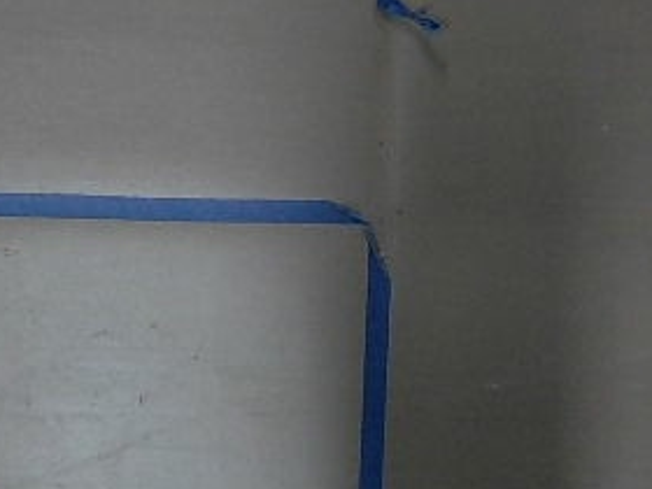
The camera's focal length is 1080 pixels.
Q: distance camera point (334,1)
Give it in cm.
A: 44.8 cm or so.
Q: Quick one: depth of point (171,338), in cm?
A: Maybe 46.5 cm.
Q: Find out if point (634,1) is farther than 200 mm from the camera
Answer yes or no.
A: Yes
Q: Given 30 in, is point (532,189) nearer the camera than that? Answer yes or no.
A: Yes
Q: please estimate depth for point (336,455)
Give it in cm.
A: Somewhere near 47.4 cm.
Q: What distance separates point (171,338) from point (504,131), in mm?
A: Roughly 167 mm in a straight line.
